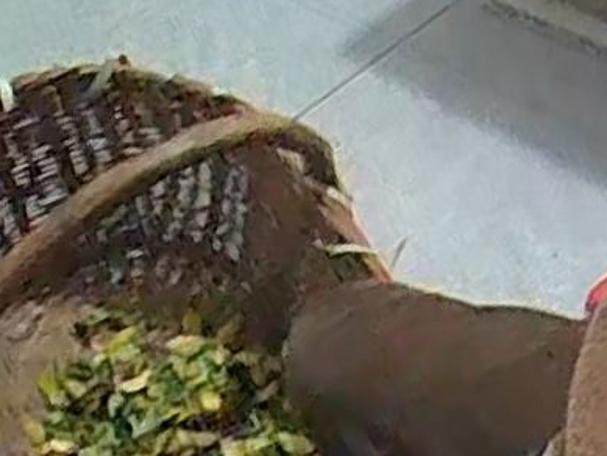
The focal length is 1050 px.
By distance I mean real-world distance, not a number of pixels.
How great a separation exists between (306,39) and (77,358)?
59.4 centimetres

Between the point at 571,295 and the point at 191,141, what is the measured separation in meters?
0.584

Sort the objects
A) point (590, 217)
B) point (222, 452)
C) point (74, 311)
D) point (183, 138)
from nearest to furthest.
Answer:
point (183, 138)
point (222, 452)
point (74, 311)
point (590, 217)

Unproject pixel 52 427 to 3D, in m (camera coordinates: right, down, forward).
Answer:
(-0.207, 0.164, 0.859)

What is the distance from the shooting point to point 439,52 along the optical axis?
4.331 feet

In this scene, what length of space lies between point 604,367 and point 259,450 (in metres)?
0.550

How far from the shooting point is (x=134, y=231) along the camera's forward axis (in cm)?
96.4

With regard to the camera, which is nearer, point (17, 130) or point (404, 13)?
point (17, 130)

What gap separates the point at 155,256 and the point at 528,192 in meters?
0.442

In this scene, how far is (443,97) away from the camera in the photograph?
1269 mm

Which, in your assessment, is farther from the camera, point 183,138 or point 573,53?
point 573,53

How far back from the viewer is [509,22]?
1.360 metres

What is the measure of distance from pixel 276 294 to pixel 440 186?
0.958 feet

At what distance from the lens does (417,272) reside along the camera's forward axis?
1077 mm

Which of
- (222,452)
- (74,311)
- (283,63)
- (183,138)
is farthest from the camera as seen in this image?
(283,63)

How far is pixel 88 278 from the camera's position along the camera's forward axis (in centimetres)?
95.0

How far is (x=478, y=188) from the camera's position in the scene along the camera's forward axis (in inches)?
46.06

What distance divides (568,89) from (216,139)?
72.8 centimetres

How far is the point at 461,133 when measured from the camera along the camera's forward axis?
122.6 centimetres

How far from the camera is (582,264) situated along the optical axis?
1.115 metres

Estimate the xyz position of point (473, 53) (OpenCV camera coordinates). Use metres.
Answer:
(0.212, -0.218, 1.326)

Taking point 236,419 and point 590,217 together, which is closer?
point 236,419

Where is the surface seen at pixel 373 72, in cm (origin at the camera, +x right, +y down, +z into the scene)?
(8.4, -18.7, 127.2)
